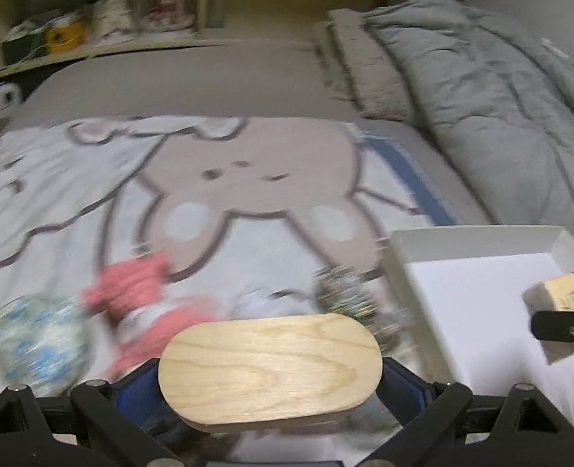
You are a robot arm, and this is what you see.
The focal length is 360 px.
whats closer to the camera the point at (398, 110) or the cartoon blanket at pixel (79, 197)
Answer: the cartoon blanket at pixel (79, 197)
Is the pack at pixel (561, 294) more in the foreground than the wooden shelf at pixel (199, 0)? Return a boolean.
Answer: true
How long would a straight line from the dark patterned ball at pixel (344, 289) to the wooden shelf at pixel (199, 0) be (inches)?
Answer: ~37.3 inches
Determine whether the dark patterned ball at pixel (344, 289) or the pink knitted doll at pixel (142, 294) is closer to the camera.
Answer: the pink knitted doll
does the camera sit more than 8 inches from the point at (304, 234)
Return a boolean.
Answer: true
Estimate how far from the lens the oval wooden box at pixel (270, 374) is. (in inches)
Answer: ~4.6 inches
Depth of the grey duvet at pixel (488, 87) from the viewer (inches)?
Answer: ~24.7 inches
